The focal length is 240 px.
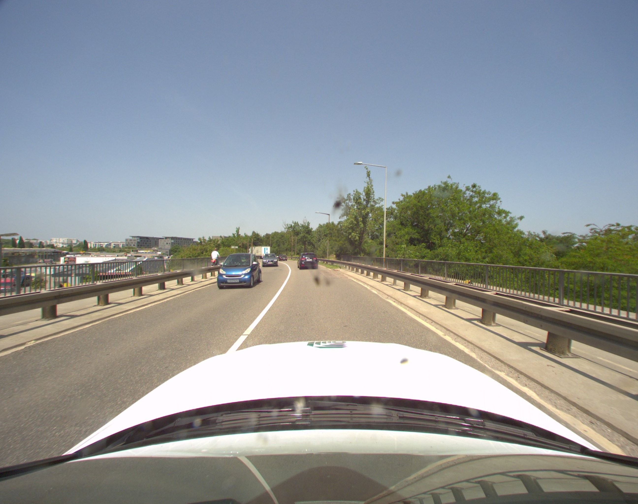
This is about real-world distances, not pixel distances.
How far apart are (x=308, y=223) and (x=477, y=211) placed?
32131 millimetres

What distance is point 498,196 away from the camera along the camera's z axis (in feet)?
66.6

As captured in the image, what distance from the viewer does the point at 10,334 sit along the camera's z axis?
4.38 meters

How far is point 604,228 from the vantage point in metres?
26.1

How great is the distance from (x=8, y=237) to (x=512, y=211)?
117 ft

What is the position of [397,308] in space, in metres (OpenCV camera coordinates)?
(1.93, 1.50, 6.25)

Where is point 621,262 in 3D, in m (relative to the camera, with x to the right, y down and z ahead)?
(24.86, 1.00, 19.90)

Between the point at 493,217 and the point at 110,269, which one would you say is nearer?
the point at 110,269

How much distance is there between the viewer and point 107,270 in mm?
9985

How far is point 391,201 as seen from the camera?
32.3 metres

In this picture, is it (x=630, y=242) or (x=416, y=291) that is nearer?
(x=416, y=291)

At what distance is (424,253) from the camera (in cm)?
1881

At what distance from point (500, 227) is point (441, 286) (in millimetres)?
16962

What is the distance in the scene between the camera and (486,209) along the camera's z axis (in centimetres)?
1891

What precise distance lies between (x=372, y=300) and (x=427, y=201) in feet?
62.6

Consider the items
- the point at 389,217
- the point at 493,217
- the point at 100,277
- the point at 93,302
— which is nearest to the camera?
the point at 93,302

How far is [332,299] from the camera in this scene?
7.57m

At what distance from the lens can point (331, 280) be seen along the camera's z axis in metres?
12.6

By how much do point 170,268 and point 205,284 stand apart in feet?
17.3

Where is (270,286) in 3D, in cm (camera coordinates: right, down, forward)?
(-242, 160, 1089)

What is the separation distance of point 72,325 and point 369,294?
25.1ft

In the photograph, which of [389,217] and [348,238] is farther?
[389,217]

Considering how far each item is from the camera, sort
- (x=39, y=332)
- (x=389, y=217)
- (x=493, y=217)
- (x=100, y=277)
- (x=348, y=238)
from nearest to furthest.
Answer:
(x=39, y=332) → (x=100, y=277) → (x=493, y=217) → (x=348, y=238) → (x=389, y=217)
